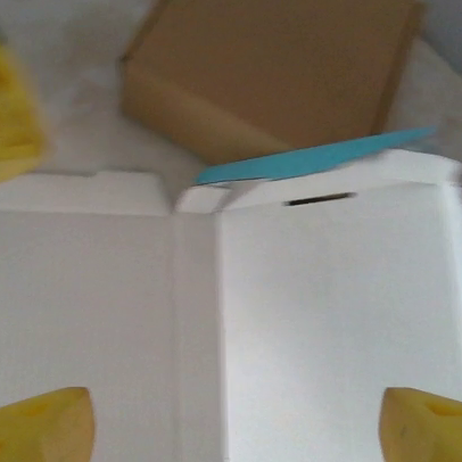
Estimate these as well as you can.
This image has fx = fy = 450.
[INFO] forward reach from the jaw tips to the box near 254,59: 20.8 centimetres.
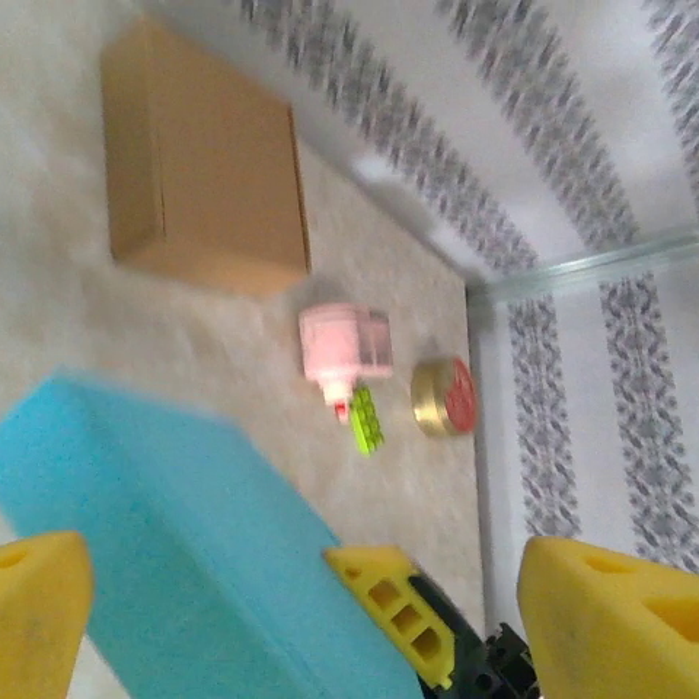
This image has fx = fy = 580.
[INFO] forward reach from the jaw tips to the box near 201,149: 34.0 centimetres.
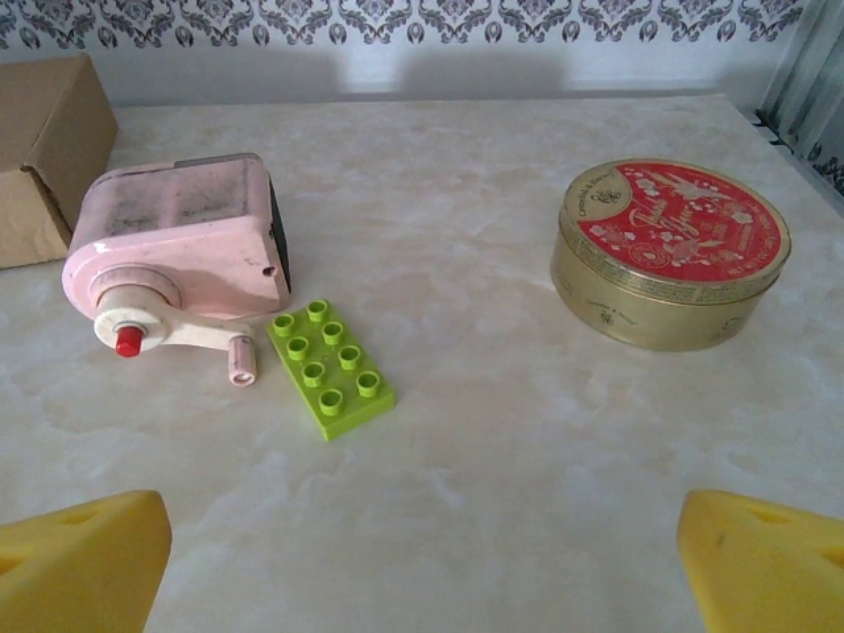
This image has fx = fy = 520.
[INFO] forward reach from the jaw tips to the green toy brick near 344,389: 10.5 centimetres.
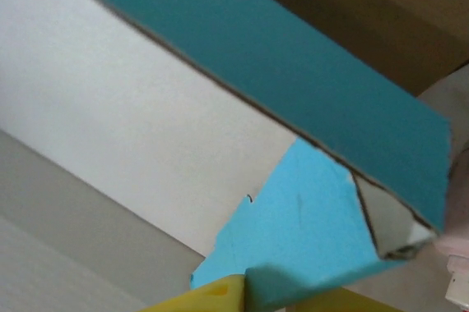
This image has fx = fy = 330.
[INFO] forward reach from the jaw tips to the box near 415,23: 8.0 centimetres.
